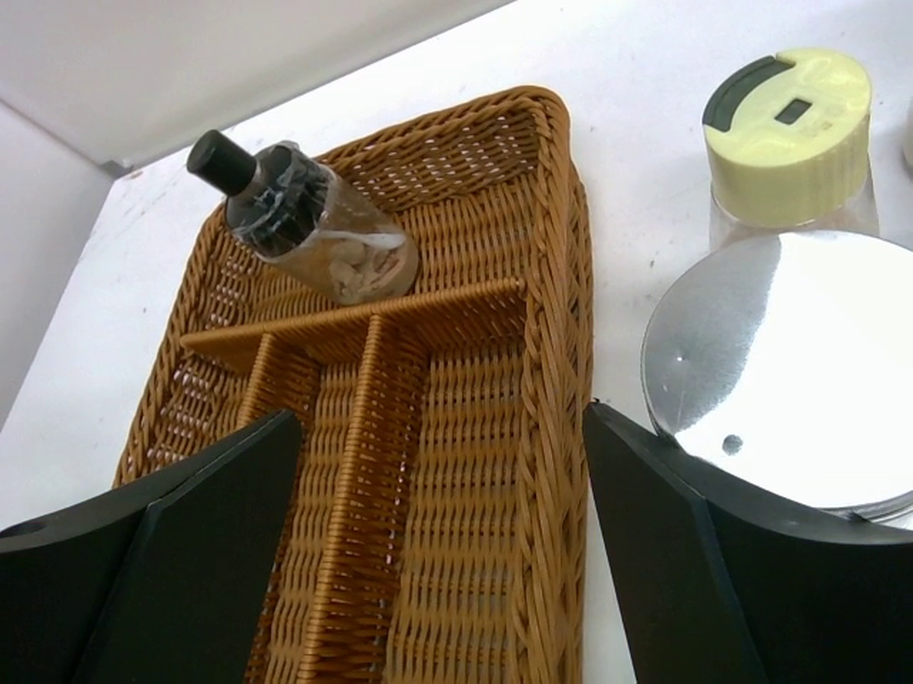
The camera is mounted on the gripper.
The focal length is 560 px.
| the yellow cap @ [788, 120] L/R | Right |
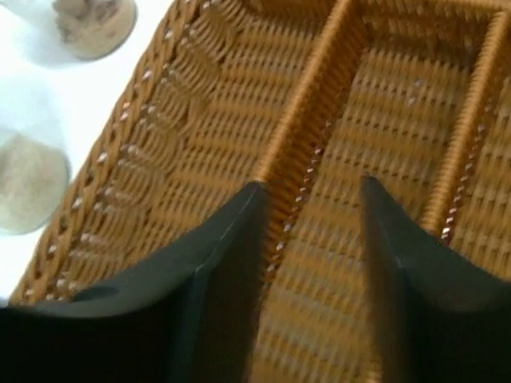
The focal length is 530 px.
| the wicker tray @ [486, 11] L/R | Right |
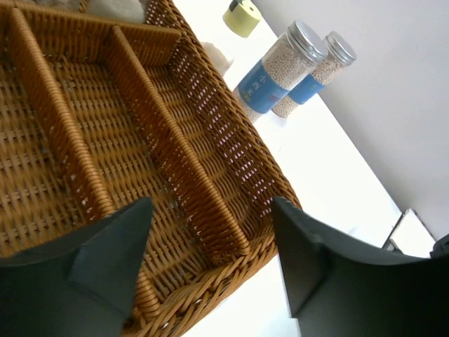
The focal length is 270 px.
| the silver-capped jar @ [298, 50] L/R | Right |
